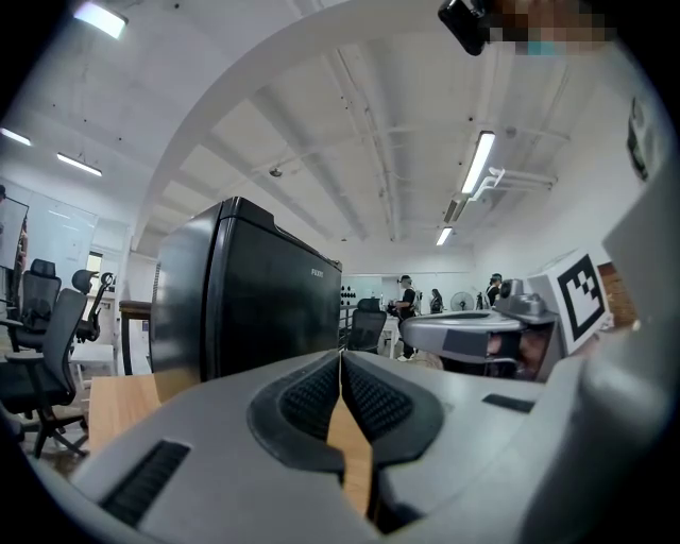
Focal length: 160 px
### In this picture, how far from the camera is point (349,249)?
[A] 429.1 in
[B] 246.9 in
[B]

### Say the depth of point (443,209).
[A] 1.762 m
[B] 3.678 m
[B]

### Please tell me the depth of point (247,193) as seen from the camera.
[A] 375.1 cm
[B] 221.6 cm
[A]

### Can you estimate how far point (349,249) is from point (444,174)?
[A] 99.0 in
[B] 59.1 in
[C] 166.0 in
[C]

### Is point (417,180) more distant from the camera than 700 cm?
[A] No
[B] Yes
[A]

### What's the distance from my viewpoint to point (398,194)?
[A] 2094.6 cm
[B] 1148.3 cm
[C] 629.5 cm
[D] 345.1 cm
[D]

